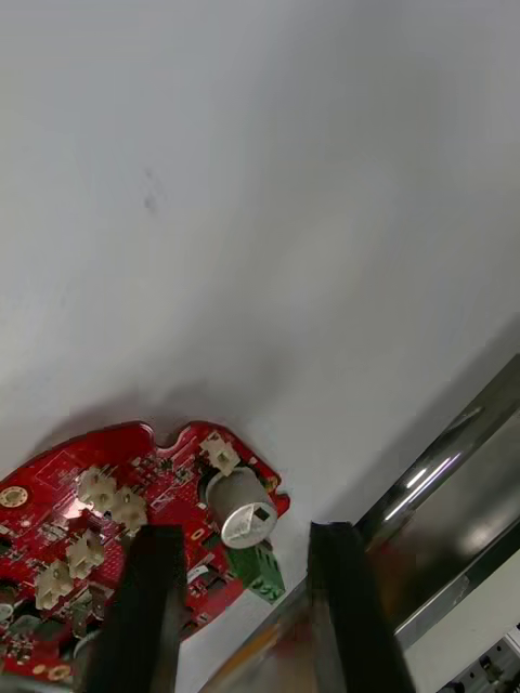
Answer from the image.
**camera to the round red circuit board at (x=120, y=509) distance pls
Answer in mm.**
105 millimetres from the camera.

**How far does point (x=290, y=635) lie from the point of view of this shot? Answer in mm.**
It's about 147 millimetres away.

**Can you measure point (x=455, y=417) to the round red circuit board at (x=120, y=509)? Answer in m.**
0.106 metres or so.

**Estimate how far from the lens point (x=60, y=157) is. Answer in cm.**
9.2 centimetres.

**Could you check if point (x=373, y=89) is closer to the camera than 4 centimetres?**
no

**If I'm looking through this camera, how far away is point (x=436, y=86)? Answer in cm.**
It's about 10.2 centimetres away.

